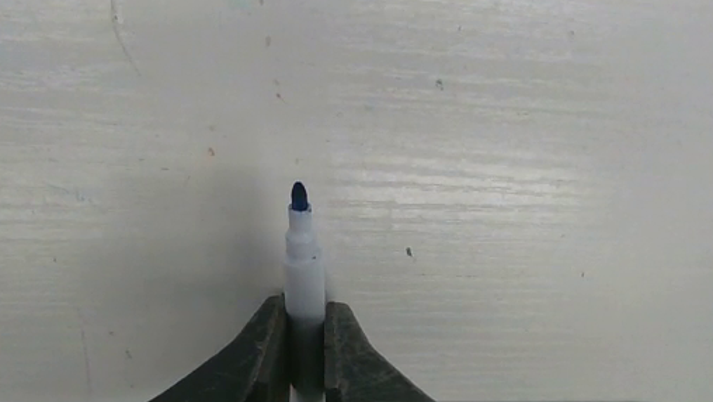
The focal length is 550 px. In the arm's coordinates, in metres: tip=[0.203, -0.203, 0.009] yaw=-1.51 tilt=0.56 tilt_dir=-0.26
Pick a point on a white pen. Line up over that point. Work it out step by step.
White pen: pixel (303, 264)
Spot straight below the gripper: (309, 310)
Error right in the image ≈ -0.002 m
Error up in the image ≈ 0.016 m
Image right, in the arm's axes = (cos(yaw), sin(yaw)) = (cos(-1.51), sin(-1.51)) = (0.061, -0.998)
Image up, in the arm's axes = (-sin(yaw), cos(yaw)) = (0.998, 0.061)
Move = error right × image right + error up × image up = -0.002 × (0.061, -0.998) + 0.016 × (0.998, 0.061) = (0.016, 0.003) m
Target = tip + move = (0.203, -0.203) + (0.016, 0.003) = (0.219, -0.200) m
Length of the move = √(0.016² + 0.003²) = 0.016 m
Lined up already (within 0.02 m)? 0.016 < 0.02, so yes
